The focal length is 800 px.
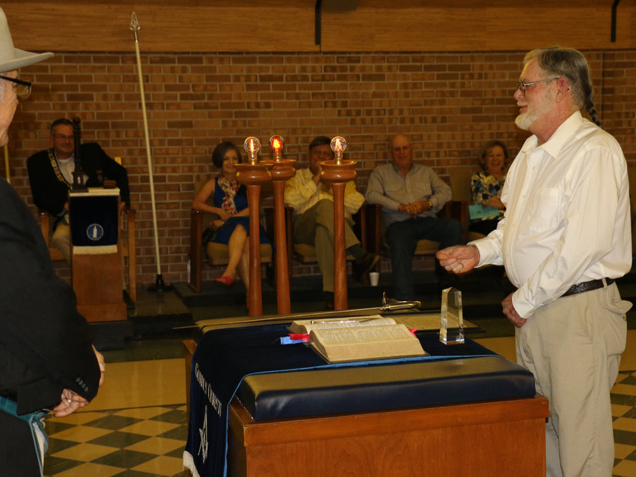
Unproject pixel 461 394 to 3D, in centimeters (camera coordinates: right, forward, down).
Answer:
(38, 208, 41)

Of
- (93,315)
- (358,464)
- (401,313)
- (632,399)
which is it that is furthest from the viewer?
(93,315)

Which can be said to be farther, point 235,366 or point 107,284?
point 107,284

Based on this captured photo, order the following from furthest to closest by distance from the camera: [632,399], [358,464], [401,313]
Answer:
[632,399] → [401,313] → [358,464]

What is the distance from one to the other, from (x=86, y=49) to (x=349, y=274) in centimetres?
315

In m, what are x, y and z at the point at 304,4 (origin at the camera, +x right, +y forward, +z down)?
(-0.12, 7.37, -2.16)

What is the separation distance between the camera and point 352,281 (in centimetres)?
722

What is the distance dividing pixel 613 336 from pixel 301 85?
17.8 feet

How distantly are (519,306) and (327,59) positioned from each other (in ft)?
17.8

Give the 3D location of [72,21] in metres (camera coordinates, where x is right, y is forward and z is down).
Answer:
(-2.13, 6.96, -1.88)

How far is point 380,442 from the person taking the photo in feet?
6.71

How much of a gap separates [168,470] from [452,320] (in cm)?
173

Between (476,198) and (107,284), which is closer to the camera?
(107,284)

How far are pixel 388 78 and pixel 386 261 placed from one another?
5.85 ft

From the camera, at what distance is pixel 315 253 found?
6755 millimetres

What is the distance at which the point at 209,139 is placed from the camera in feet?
24.3

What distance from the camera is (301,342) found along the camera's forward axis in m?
2.47

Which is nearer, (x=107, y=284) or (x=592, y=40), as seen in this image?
(x=107, y=284)

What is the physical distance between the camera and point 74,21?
22.8 ft

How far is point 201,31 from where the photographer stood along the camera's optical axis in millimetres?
7218

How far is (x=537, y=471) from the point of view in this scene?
7.05 ft

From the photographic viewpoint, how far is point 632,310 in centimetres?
671

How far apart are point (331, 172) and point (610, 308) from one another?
118cm
